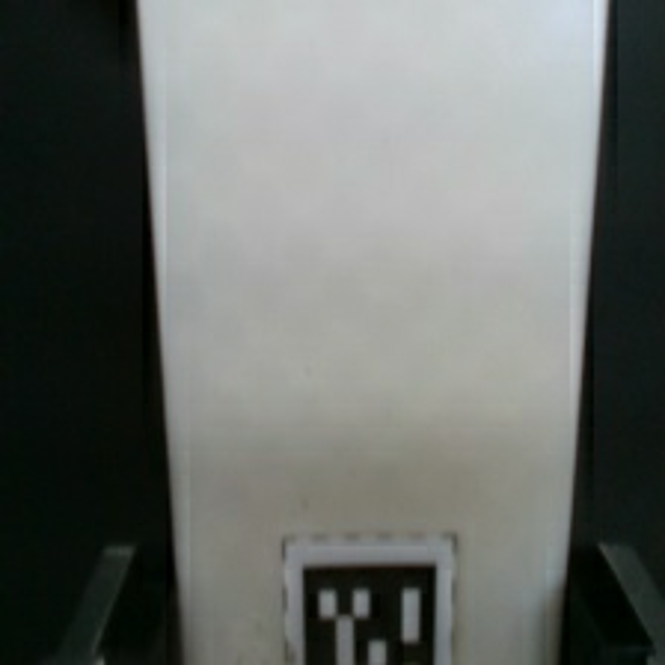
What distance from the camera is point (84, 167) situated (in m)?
0.169

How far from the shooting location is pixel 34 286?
17.3 centimetres

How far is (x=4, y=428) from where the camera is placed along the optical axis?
0.177 meters

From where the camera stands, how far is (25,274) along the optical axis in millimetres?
173

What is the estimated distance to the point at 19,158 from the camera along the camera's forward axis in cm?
16.9

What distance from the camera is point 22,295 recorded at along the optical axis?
0.173 metres

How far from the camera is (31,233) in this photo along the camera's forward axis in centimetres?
17.1

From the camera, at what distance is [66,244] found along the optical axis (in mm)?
171

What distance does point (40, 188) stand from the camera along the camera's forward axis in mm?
170
